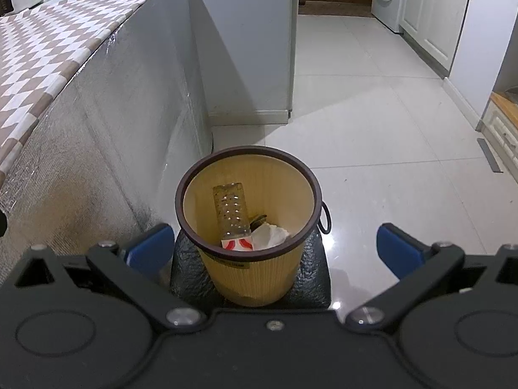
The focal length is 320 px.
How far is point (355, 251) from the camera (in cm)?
99.8
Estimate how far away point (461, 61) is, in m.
1.603
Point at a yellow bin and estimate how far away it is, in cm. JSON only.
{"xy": [281, 189], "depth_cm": 63.7}
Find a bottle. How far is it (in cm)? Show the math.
Position in the image: (230, 199)
Opposite edges: (217, 220), (248, 215)
Size in pixels = sqrt((248 - 217)**2 + (220 - 215)**2) = 31 px
Physical size ~ 6.1 cm
Distance from the camera = focal length * physical size / size in pixels = 320 * 6.1 / 31 = 63.0 cm
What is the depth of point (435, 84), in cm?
185.7
